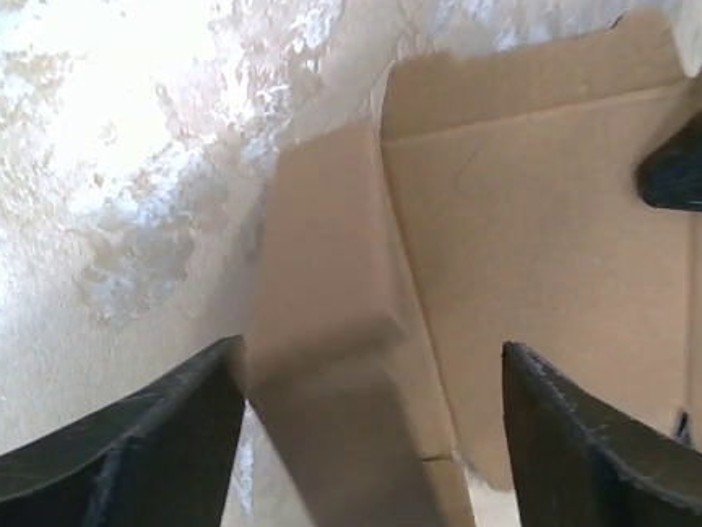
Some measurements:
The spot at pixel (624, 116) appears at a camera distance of 15.0 centimetres.
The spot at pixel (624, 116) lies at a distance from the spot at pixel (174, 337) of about 14.7 centimetres.
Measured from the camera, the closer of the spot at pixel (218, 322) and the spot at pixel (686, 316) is the spot at pixel (686, 316).
